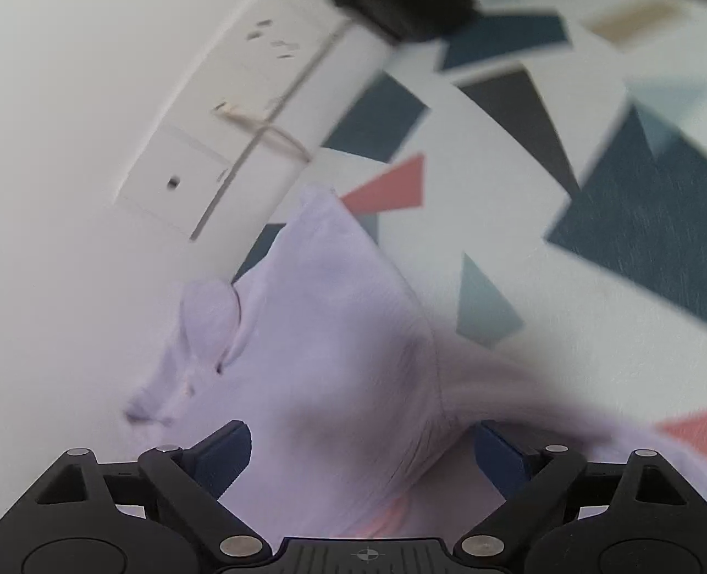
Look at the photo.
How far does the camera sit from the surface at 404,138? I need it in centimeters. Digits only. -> 32.6
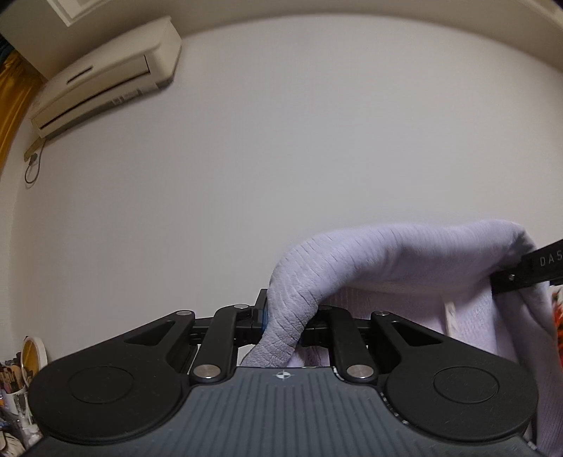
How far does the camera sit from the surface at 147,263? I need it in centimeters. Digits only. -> 67.8
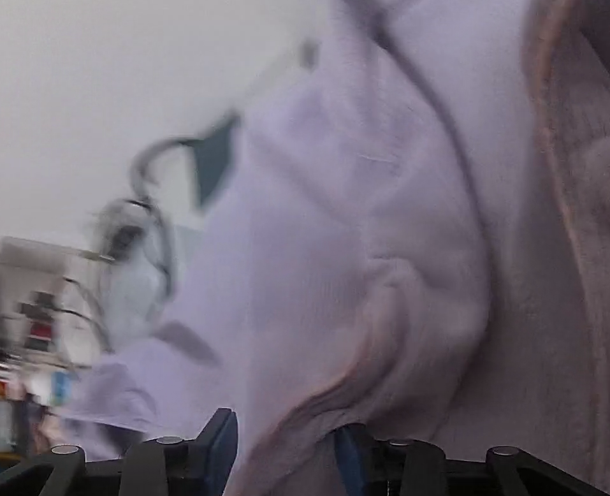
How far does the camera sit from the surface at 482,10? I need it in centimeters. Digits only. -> 17.2
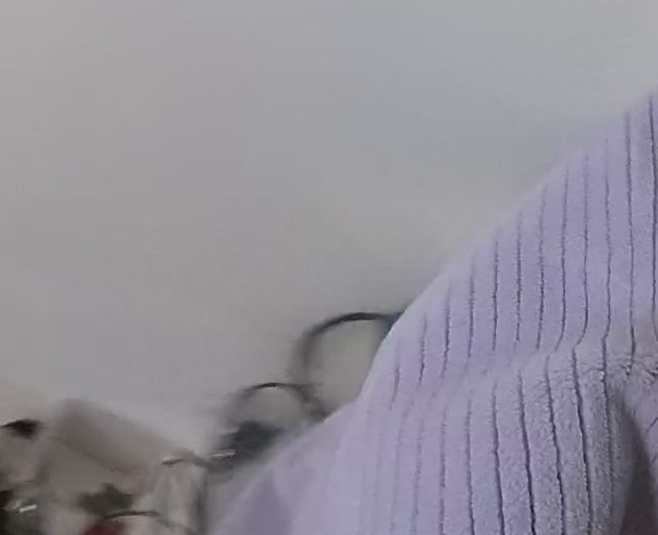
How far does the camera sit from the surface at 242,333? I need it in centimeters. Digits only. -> 66.0
